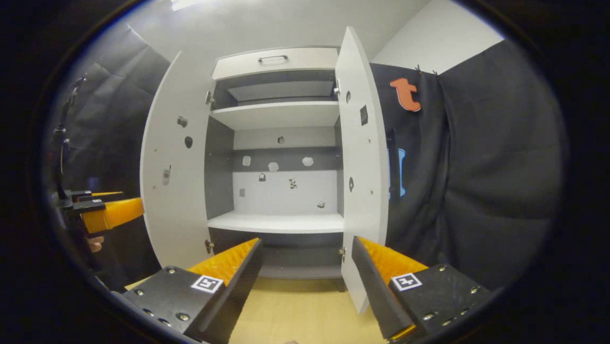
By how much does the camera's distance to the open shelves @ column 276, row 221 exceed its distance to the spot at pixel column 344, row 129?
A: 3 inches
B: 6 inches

B

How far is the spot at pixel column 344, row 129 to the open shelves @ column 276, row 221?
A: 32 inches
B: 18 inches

B

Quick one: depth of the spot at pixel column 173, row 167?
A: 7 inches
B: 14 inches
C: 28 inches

B

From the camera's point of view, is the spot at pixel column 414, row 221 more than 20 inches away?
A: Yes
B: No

A

